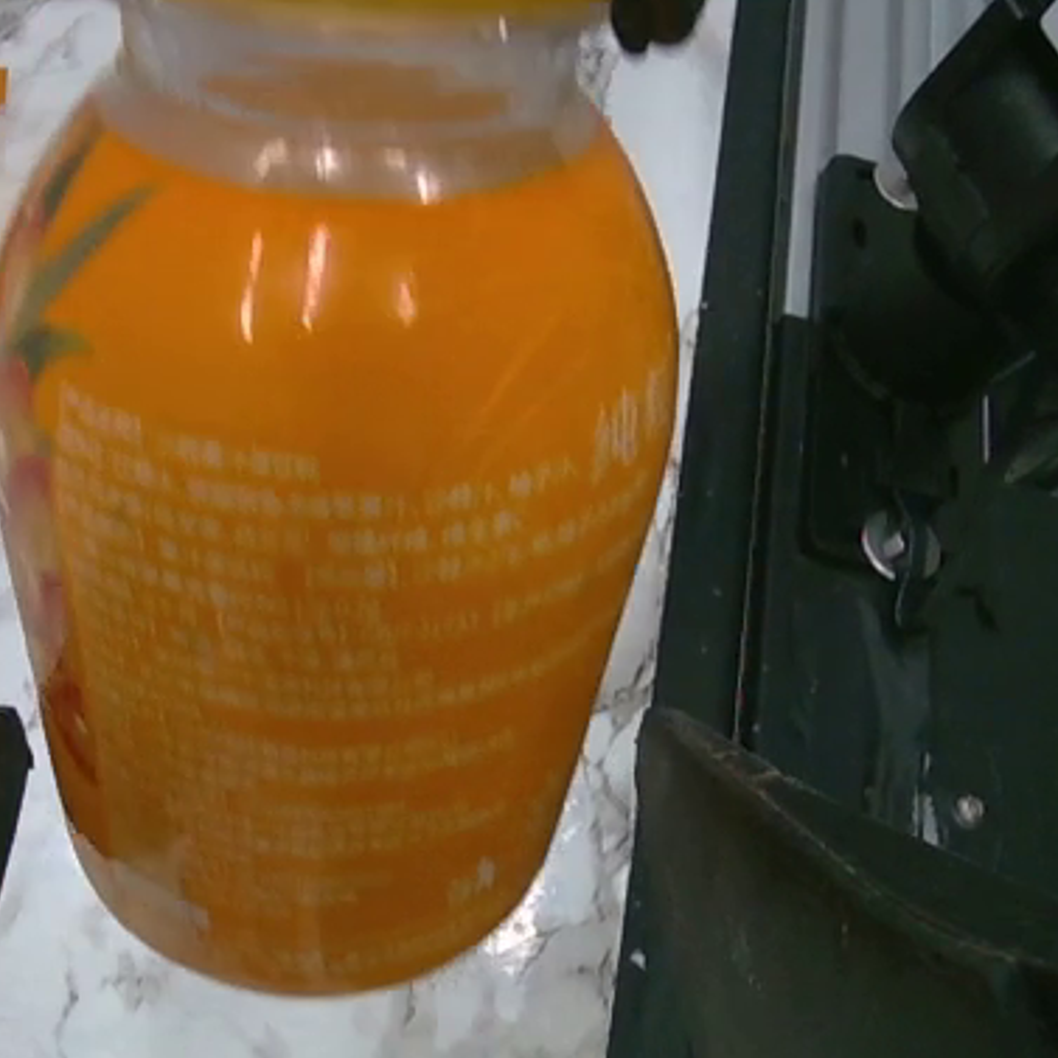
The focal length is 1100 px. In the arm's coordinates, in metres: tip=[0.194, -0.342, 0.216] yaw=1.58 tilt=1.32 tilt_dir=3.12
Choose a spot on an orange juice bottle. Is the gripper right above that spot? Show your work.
Orange juice bottle: at (329, 346)
Spot straight below the gripper: (325, 738)
Gap right in the picture: about -0.007 m
Gap up in the picture: about -0.001 m
Picture right, in the arm's axes = (cos(yaw), sin(yaw)) = (cos(1.58), sin(1.58)) = (-0.009, 1.000)
Picture up, in the arm's axes = (-sin(yaw), cos(yaw)) = (-1.000, -0.009)
Move = gap right * picture right + gap up * picture up = -0.007 * (-0.009, 1.000) + (-0.001) * (-1.000, -0.009) = (0.001, -0.007) m
Target = tip + move = (0.194, -0.342) + (0.001, -0.007) = (0.195, -0.349) m
Distance to move = sqrt(0.001^2 + (-0.007)^2) = 0.007 m
Lined up (within 0.02 m)? 0.007 < 0.02, so yes
